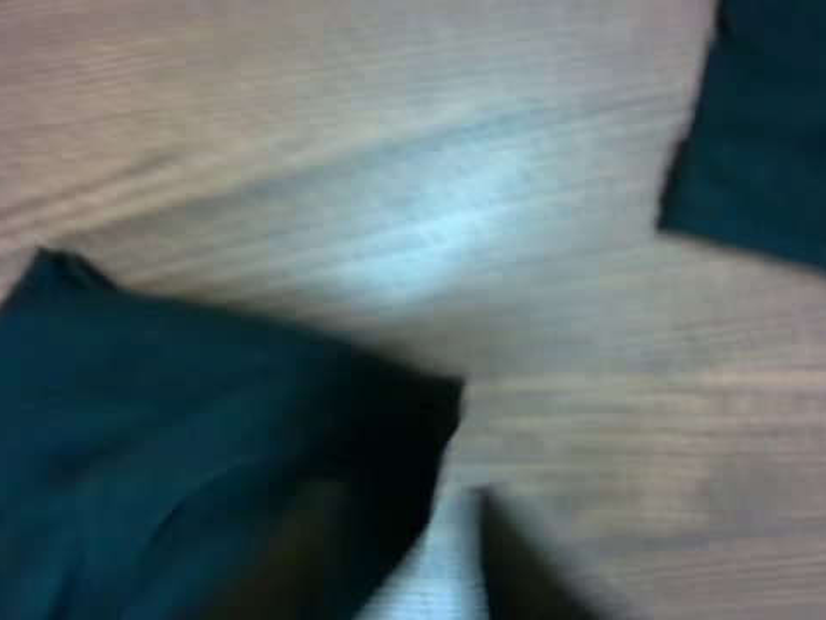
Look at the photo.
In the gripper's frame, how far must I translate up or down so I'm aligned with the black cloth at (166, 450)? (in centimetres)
down: 9.2

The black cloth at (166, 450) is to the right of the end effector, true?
no

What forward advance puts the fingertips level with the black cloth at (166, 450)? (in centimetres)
12.9

